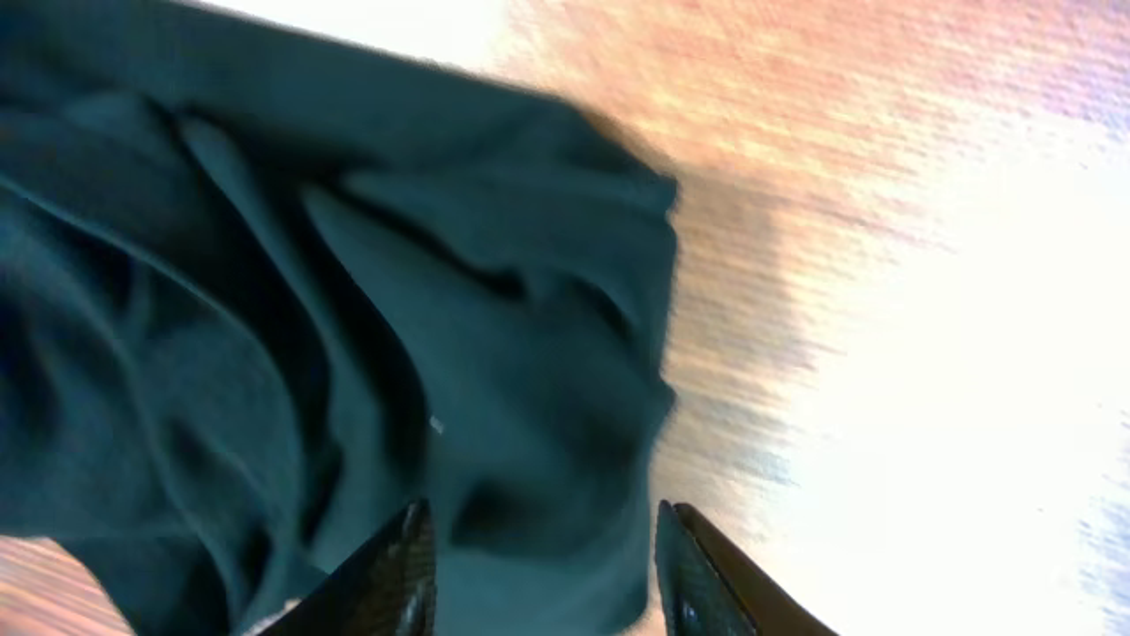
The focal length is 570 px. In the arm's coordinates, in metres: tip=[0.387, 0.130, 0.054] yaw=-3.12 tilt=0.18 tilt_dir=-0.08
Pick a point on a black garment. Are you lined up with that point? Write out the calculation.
Black garment: at (339, 241)
Where the gripper would land: (594, 386)
Offset right in the image: about -0.062 m
Offset up in the image: about 0.031 m
Image right, in the arm's axes = (cos(yaw), sin(yaw)) = (cos(-3.12), sin(-3.12)) = (-1.000, -0.022)
Image up, in the arm's axes = (-sin(yaw), cos(yaw)) = (0.022, -1.000)
Move = offset right * image right + offset up * image up = -0.062 * (-1.000, -0.022) + 0.031 * (0.022, -1.000) = (0.063, -0.030) m
Goal = tip + move = (0.387, 0.130) + (0.063, -0.030) = (0.450, 0.100) m
Length of the move = sqrt(0.063^2 + (-0.030)^2) = 0.070 m
Lined up (within 0.02 m)? 0.070 >= 0.02, so no
